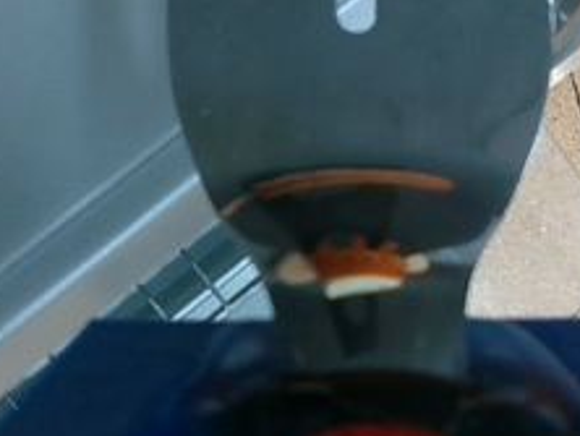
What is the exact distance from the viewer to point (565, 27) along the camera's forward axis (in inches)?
11.03

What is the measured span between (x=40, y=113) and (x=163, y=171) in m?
0.02

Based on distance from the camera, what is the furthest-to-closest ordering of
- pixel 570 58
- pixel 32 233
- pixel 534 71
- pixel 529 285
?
pixel 529 285 > pixel 570 58 > pixel 32 233 > pixel 534 71

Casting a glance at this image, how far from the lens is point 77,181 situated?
0.15m

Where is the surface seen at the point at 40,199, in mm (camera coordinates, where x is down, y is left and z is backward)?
(-3, 46, -147)

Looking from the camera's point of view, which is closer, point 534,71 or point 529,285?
point 534,71

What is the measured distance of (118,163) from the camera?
0.15 meters

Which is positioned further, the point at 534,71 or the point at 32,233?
the point at 32,233

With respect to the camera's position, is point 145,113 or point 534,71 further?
point 145,113

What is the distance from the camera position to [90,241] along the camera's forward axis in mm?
148

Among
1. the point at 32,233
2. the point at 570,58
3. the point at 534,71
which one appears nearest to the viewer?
the point at 534,71

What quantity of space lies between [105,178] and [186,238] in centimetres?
2.3

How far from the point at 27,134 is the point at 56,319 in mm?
36

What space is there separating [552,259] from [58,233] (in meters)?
0.32

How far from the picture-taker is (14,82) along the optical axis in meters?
0.15

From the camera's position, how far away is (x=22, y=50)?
0.15m

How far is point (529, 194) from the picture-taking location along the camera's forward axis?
0.41m

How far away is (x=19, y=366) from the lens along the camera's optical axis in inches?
6.25

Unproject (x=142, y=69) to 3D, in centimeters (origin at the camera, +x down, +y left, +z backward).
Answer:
(-2.7, 2.7, -14.8)

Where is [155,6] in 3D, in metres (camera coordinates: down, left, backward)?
(-0.039, 0.025, -0.149)

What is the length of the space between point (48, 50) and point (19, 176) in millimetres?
24

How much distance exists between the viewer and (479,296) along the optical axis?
404 mm
